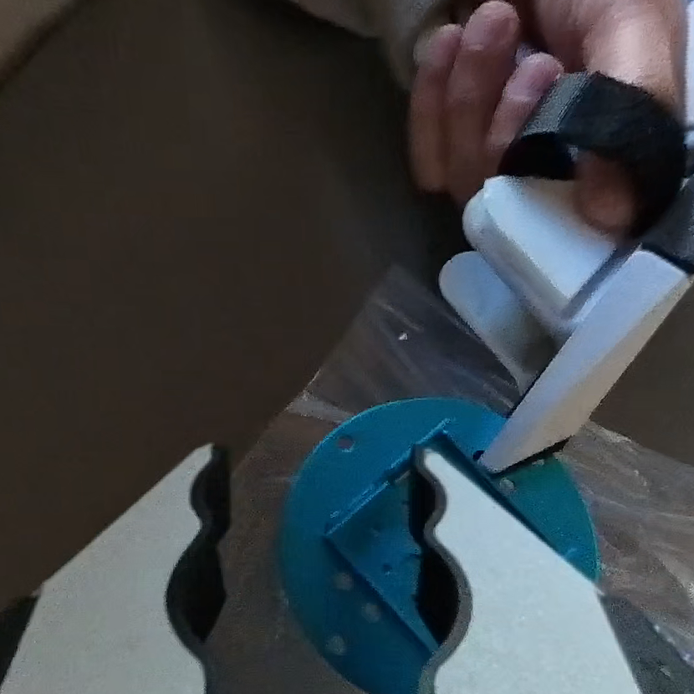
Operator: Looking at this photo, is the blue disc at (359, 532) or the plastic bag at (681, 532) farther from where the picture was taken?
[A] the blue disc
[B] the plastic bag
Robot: B
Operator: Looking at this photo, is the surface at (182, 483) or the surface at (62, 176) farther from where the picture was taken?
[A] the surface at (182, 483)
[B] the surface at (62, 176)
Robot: B
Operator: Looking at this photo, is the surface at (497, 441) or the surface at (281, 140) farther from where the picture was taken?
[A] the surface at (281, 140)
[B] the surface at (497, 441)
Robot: A
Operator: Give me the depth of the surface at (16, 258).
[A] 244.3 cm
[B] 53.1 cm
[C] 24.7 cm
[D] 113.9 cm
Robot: C
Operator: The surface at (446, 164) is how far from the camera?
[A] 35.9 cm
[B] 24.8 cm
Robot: B
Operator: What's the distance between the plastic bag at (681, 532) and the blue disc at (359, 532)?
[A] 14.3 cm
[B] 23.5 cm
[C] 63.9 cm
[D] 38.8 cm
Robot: A
